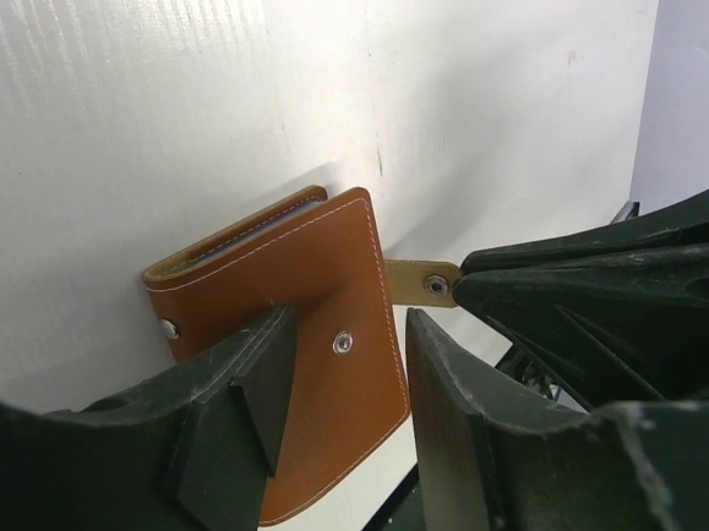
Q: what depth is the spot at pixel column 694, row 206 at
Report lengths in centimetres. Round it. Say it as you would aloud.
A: sixteen centimetres
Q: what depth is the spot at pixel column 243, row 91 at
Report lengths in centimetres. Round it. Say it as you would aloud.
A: fourteen centimetres
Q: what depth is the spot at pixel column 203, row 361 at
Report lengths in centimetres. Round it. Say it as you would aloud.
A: ten centimetres
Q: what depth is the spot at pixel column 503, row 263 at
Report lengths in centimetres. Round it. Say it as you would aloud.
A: eighteen centimetres
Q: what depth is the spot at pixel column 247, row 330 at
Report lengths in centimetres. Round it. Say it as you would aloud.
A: twelve centimetres
